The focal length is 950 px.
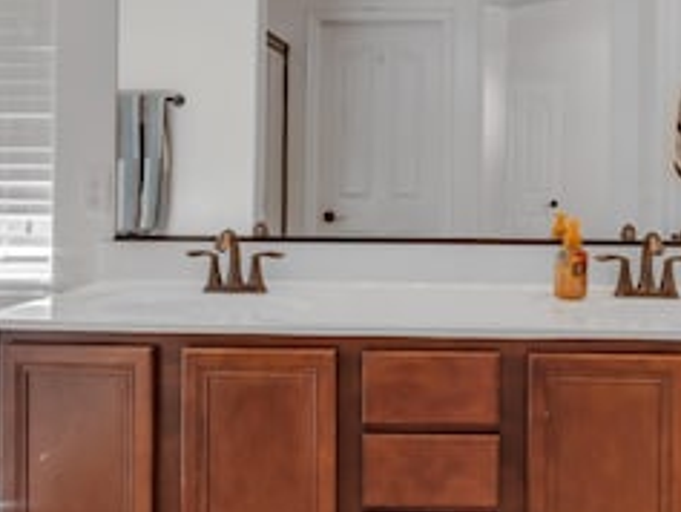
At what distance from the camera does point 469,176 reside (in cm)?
238

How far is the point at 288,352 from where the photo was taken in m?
1.88

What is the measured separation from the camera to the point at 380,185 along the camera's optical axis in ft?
7.88

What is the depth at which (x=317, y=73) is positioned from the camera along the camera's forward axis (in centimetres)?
238

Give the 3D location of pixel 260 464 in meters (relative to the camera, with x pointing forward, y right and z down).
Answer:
(1.90, -0.15, 0.40)

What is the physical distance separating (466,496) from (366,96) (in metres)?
1.03

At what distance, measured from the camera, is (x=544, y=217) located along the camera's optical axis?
2369 millimetres

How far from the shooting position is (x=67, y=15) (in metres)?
2.46

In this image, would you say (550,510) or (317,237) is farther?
(317,237)

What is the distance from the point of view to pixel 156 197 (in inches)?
96.9

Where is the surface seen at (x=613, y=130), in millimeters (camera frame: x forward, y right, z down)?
(2325, 691, -317)

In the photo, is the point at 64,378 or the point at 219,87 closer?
the point at 64,378

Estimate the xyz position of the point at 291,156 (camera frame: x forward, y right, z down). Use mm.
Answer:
(2410, -119, -257)

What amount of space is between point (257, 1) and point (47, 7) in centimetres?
55

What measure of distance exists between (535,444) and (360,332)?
396 millimetres

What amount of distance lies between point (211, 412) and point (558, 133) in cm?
110

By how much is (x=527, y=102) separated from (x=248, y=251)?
81 centimetres

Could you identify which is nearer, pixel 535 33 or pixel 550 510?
pixel 550 510

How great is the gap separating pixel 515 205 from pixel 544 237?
0.11m

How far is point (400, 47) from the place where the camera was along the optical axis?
7.75 feet

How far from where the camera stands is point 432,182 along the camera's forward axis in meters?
2.40
